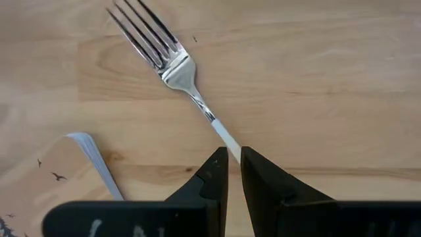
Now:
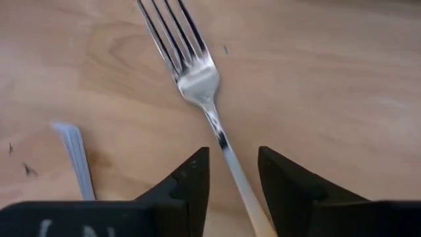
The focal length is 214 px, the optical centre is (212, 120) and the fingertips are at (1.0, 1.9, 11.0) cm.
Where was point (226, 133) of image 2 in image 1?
[211, 110]
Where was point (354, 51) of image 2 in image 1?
[301, 14]
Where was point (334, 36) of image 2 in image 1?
[281, 6]
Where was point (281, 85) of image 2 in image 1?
[247, 58]
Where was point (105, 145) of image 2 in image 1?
[115, 143]
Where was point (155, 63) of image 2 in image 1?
[139, 65]
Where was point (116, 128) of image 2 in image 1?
[119, 126]
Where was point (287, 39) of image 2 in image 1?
[243, 18]
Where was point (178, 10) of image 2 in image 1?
[146, 15]
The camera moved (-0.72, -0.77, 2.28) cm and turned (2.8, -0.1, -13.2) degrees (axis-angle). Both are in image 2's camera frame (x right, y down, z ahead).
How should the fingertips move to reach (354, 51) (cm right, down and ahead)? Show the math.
In image 1: (301, 14)
Lens distortion: small
Corrected for the turn = (301, 14) rotated by (-2.8, 0.1, 13.2) degrees = (320, 49)
Parallax in x = 320 - 354 = -34 px
Pixels from centre = 320 - 212 = 108 px
Depth = (focal length · move right - pixels from centre · move ahead) / parallax = (214 · (-0.72) - 108 · 2.28) / (-34) = (-154.08 - 246.24) / (-34) = -400.32 / (-34) = 11.8 cm
Right of the camera = (x - centre x) · depth / focal length = (354 - 212) · 11.8 / 214 = 7.8 cm
Down from the camera = (y - centre y) · depth / focal length = (51 - 120) · 11.8 / 214 = -3.8 cm
From the fingertips = (right, down, depth) - fingertips = (7.8, -3.8, 11.8) - (1.0, 1.9, 11.0) = (6.8, -5.7, 0.8) cm
Would the fingertips close on that exact spot? no
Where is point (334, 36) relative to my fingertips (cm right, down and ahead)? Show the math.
In image 1: (281, 6)
Lens distortion: small
Corrected for the turn = (281, 6) rotated by (-2.8, 0.1, 13.2) degrees = (302, 37)
Parallax in x = 302 - 334 = -32 px
Pixels from centre = 302 - 212 = 90 px
Depth = (focal length · move right - pixels from centre · move ahead) / parallax = (214 · (-0.72) - 90 · 2.28) / (-32) = (-154.08 - 205.2) / (-32) = -359.28 / (-32) = 11.2 cm
Right of the camera ≈ 6.5 cm
Down from the camera ≈ -4.5 cm
From the fingertips = (right, down, depth) - fingertips = (6.5, -4.5, 11.2) - (1.0, 1.9, 11.0) = (5.5, -6.4, 0.2) cm
Would the fingertips close on that exact spot? no
